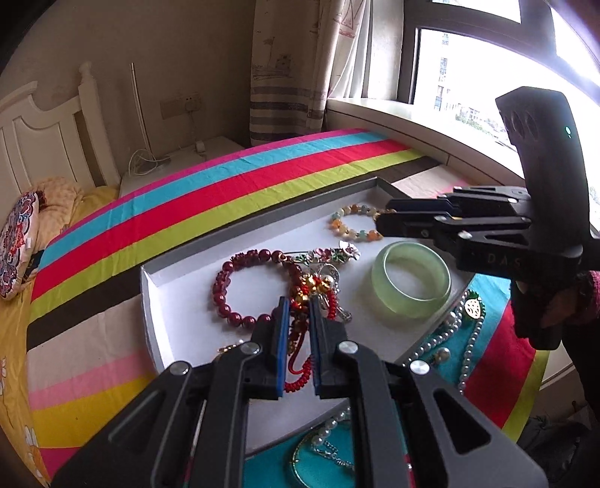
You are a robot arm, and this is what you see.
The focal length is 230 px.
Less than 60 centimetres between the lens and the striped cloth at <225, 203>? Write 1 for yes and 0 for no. 1
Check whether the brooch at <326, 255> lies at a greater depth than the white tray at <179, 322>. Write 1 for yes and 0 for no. 1
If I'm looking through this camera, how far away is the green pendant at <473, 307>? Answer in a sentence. The depth is 17.0 centimetres.
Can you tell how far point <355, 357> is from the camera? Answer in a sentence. The depth is 7.3 centimetres.
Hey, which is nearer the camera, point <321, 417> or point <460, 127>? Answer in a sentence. It looks like point <321, 417> is nearer.
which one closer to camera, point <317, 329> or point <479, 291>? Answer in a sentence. It's point <317, 329>.
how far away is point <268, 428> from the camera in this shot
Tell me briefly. 11.6 centimetres from the camera.
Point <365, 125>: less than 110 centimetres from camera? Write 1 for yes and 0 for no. 1
